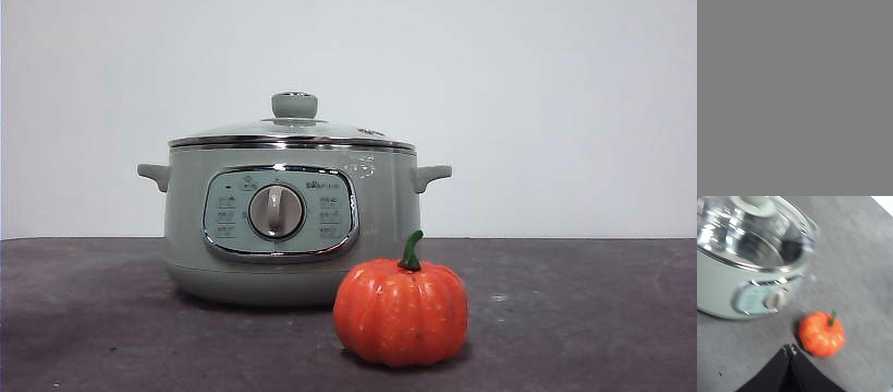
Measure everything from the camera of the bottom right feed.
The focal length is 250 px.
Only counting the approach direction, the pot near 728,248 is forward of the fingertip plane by 41.2 centimetres.
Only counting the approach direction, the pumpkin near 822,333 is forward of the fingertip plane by 27.0 centimetres.
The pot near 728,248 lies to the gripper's left.
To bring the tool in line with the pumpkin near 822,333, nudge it right.
